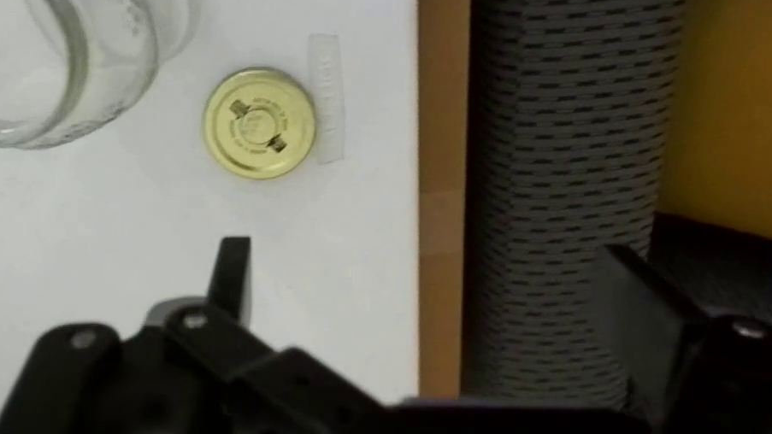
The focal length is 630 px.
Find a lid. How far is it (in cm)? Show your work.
Pixel: (259, 125)
Edges: (225, 78), (293, 168)
Size in the image = √((293 - 225)² + (168 - 78)²) = 113 px
True size ≈ 6.5 cm
Depth = focal length · true size / size in the image = 630 · 6.5 / 113 = 36.2 cm
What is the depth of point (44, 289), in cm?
41.2
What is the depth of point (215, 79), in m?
0.360
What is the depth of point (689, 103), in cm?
50.5
